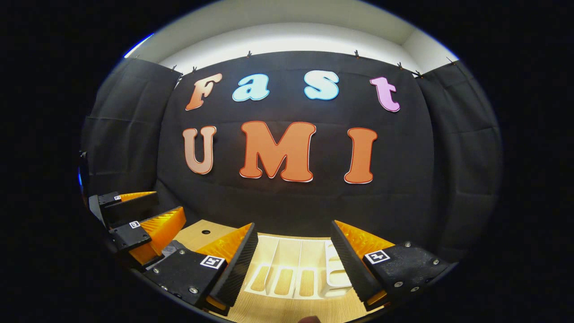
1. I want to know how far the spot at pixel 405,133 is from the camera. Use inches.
It's about 24.5 inches away.
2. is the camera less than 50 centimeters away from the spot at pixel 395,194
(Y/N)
N
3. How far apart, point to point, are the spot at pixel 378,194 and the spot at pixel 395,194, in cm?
Roughly 12.8 centimeters in a straight line.
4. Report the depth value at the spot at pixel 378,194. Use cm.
Close to 65.9 centimeters.
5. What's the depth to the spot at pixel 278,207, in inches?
About 28.6 inches.
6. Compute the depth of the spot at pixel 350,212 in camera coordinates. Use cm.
Close to 68.3 centimeters.
